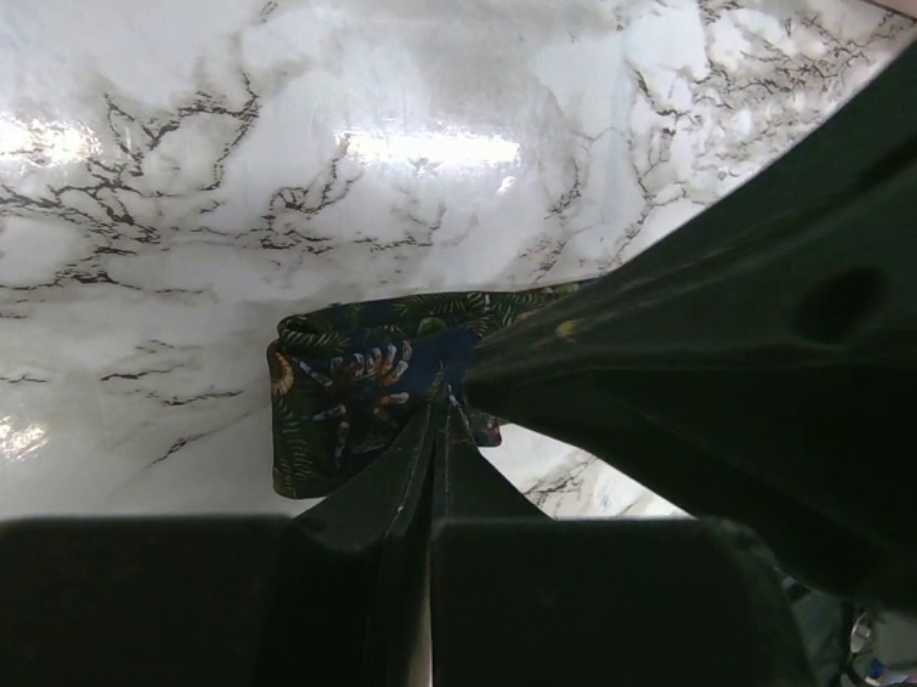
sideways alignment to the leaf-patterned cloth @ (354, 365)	2 cm to the left.
